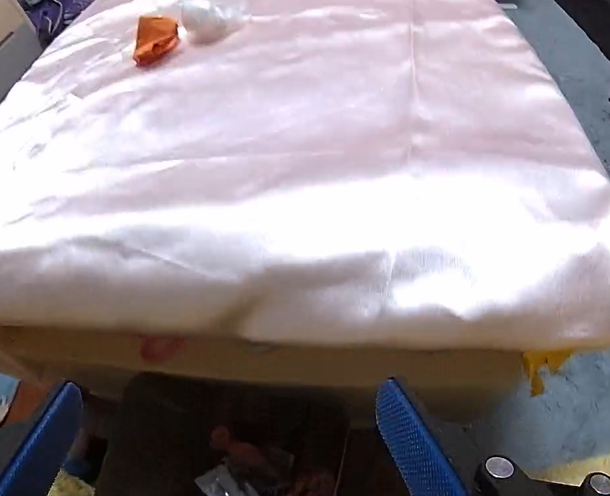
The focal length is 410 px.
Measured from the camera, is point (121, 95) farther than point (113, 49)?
nope
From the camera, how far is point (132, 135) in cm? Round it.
24 cm
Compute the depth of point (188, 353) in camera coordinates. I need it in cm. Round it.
32 cm
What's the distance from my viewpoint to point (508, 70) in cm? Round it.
21 cm
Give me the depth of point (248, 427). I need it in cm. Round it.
44 cm
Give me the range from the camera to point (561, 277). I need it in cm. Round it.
14 cm
